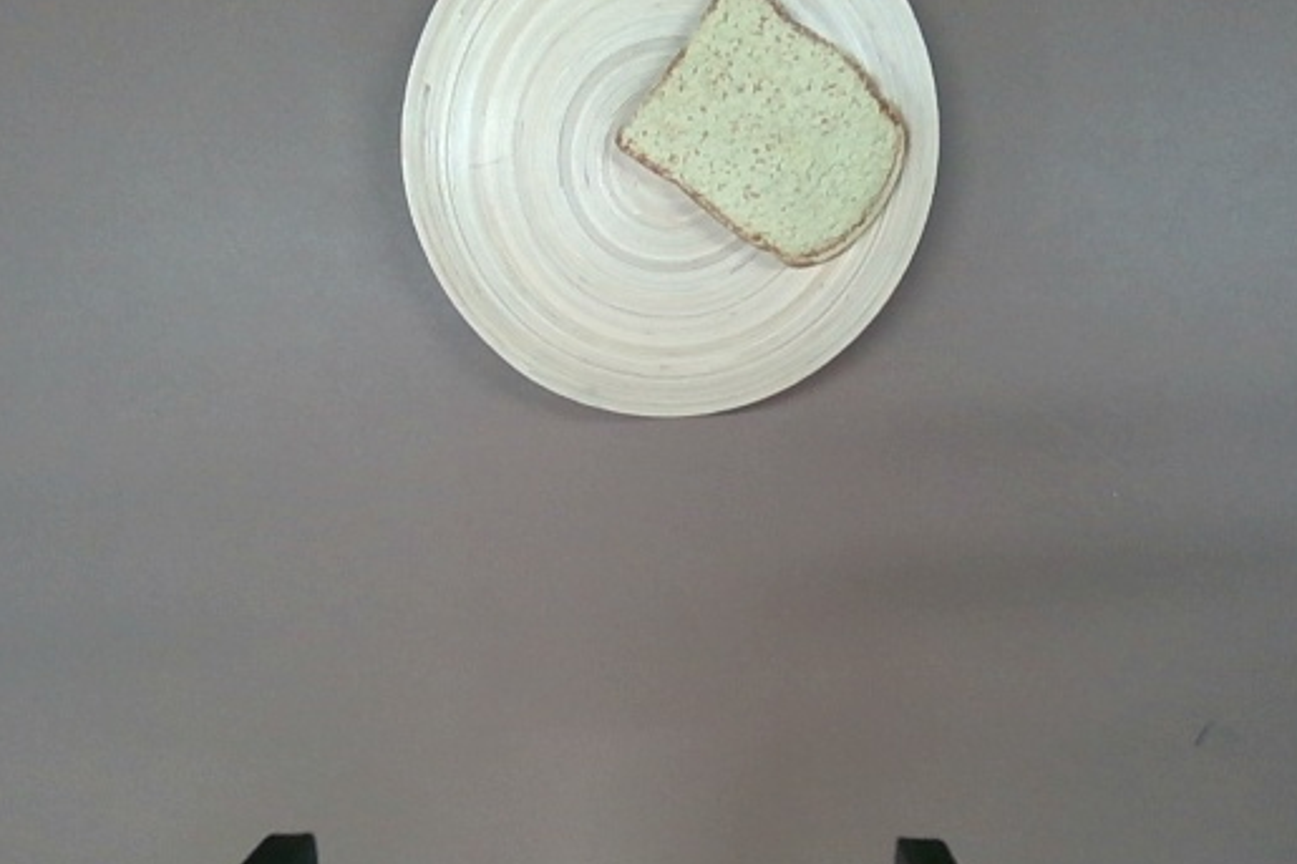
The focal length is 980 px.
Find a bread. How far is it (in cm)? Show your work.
Location: (766, 119)
Endpoints: (679, 56), (882, 205)
Size in the image = √((882 − 679)² + (205 − 56)²) = 252 px
Real size ≈ 14.2 cm
Depth = focal length × real size ÷ size in the image = 980 × 14.2 ÷ 252 = 55.2 cm
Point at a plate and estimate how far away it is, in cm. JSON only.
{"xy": [527, 215], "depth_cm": 57.9}
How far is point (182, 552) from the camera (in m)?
0.640
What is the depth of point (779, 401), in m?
0.611
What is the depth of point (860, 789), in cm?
65.8
